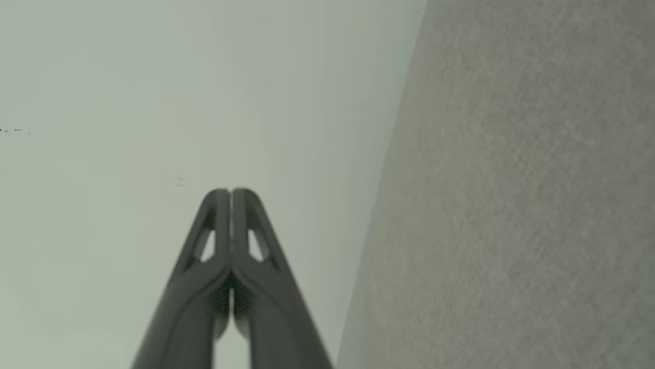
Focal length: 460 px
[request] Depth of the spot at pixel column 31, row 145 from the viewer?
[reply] 48.2 cm, roughly.
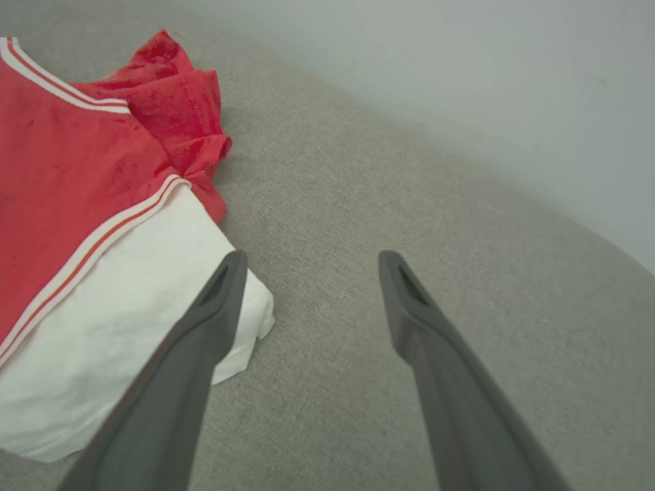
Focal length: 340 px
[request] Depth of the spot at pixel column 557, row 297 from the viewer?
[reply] 28.6 cm, roughly.
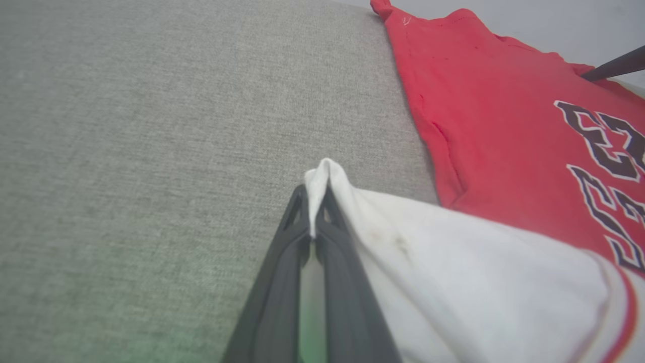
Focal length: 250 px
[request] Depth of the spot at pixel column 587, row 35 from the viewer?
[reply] 45.7 cm, roughly.
